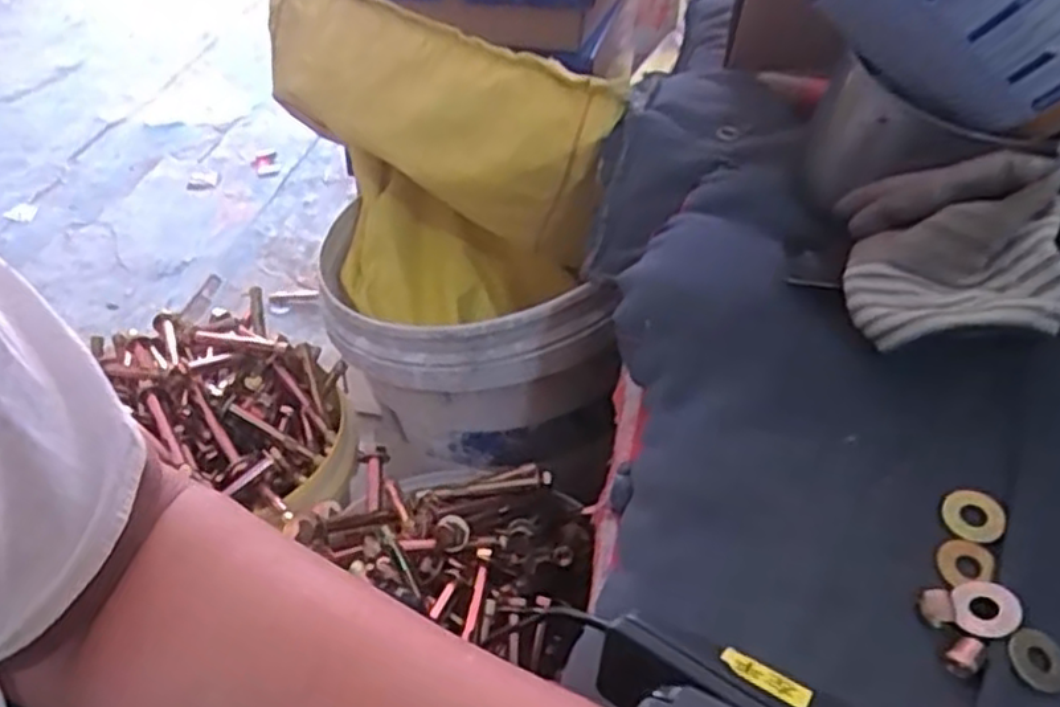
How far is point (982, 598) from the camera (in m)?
0.35
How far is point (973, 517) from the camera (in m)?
0.37
